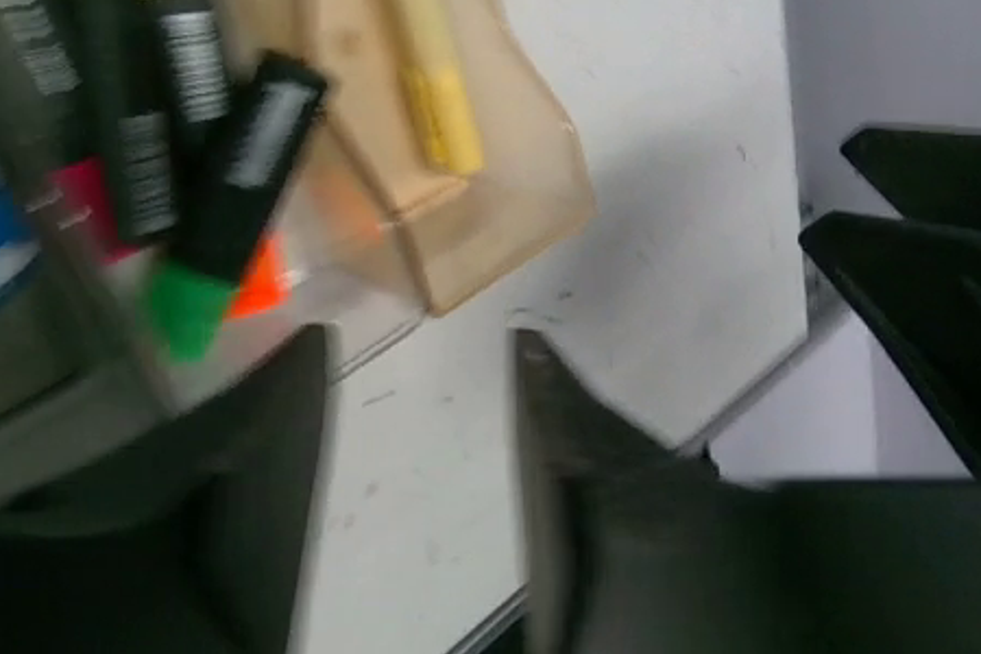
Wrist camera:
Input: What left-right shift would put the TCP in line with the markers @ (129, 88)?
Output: Left: 0.085 m
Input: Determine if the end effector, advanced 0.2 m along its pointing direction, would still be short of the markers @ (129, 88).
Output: No
